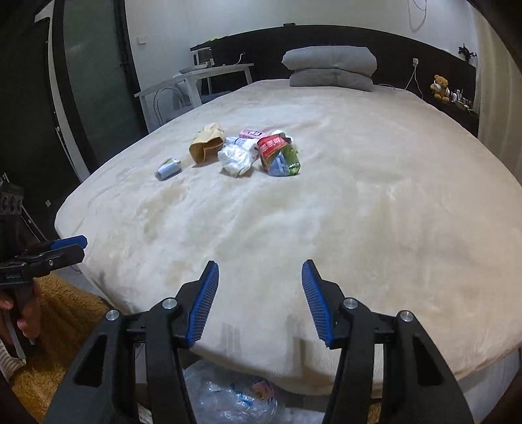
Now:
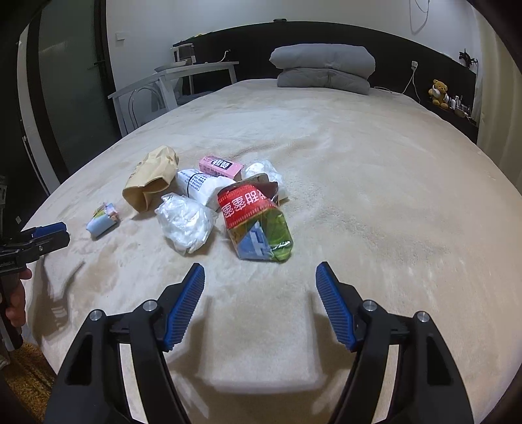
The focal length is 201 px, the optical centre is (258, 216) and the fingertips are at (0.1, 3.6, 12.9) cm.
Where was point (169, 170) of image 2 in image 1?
[221, 135]
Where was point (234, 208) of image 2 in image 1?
[267, 146]
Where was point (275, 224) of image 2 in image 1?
[290, 154]
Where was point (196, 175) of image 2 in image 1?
[239, 139]
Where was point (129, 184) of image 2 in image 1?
[195, 141]
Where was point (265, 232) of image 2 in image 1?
[285, 158]
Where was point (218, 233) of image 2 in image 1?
[255, 169]
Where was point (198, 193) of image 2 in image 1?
[242, 147]
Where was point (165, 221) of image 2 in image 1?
[225, 157]
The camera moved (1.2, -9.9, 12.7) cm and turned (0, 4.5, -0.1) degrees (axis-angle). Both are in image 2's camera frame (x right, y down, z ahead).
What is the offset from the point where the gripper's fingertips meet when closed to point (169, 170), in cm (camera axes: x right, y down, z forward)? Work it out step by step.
Same point in image 1: (221, 135)
Lens distortion: too large to triangulate
Depth by eye ~ 22.3 cm
Right of the camera ~ -10.8 cm
Down from the camera ~ -5.6 cm
From the fingertips = (right, down, depth) - fingertips = (-10.8, -5.6, 22.3) - (0.1, 3.6, 12.9) = (-10.9, -9.2, 9.4) cm
Between the fingers? no
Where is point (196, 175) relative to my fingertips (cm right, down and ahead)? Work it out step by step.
Same point in image 1: (239, 139)
Lens distortion: too large to triangulate
Depth by eye ~ 22.8 cm
Right of the camera ~ -7.4 cm
Down from the camera ~ -4.9 cm
From the fingertips = (right, down, depth) - fingertips = (-7.4, -4.9, 22.8) - (0.1, 3.6, 12.9) = (-7.5, -8.5, 9.9) cm
Between the fingers? no
